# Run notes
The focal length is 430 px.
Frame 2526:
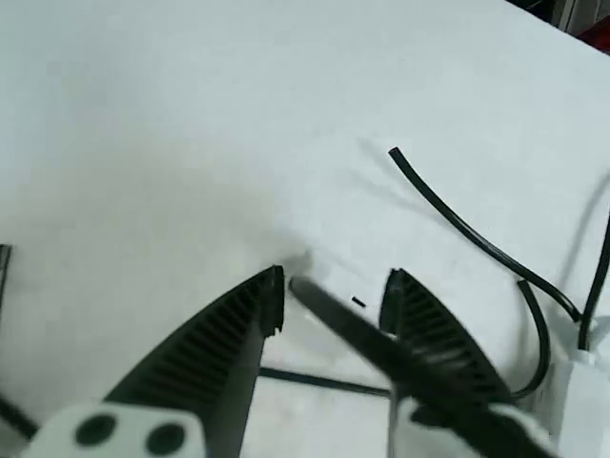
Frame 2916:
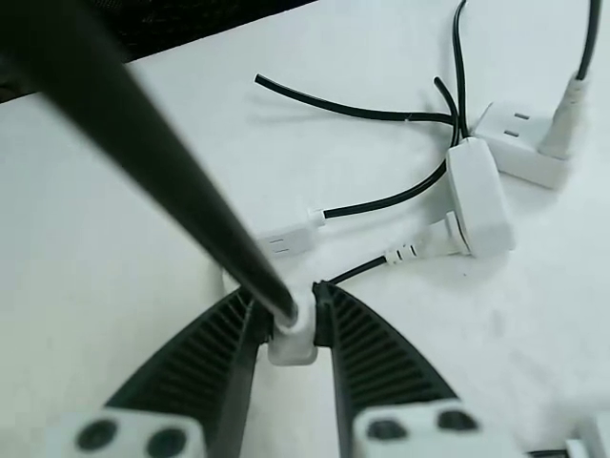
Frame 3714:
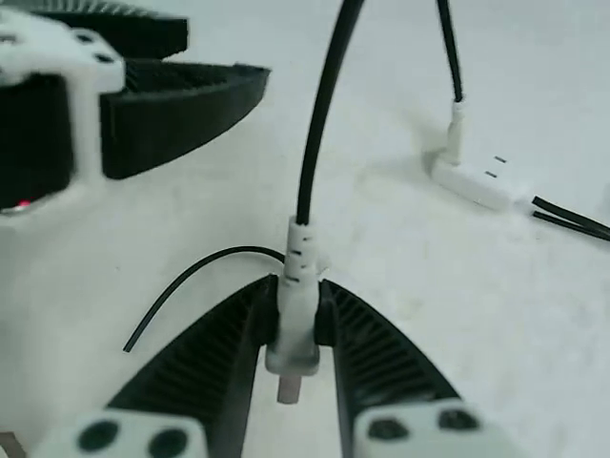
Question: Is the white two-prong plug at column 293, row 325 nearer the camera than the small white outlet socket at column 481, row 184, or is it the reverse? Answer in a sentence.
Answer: The nearer one is the white two-prong plug.

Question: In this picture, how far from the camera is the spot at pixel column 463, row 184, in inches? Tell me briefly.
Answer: Close to 10.2 inches.

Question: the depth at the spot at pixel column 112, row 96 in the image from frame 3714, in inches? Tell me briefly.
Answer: Depth: 4.1 inches.

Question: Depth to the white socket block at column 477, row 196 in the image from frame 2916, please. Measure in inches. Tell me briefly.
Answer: About 7.5 inches.

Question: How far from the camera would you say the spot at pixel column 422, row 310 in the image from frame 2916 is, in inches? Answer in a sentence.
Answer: The depth is 7.9 inches.

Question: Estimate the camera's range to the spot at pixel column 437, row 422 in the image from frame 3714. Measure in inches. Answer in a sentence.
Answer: It's roughly 2.9 inches from the lens.

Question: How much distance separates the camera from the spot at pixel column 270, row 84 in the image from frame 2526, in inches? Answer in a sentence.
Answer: Its depth is about 9.1 inches.

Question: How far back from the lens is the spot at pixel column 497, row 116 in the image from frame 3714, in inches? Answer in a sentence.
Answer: It's about 11.2 inches away.

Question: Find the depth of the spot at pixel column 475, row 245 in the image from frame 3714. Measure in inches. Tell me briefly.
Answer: Roughly 9.7 inches from the viewpoint.

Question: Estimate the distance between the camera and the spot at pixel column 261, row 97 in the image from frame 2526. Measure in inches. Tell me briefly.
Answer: 9.0 inches.

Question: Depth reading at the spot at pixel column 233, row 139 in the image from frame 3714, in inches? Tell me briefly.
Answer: 11.4 inches from the camera.

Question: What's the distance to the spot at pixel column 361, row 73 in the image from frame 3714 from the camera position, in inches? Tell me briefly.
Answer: 12.1 inches, roughly.

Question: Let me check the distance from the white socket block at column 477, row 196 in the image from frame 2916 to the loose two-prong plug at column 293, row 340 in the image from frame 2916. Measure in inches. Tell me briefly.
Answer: Around 4.5 inches, point to point.

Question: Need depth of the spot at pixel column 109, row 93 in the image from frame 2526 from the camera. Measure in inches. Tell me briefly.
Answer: 8.4 inches or so.

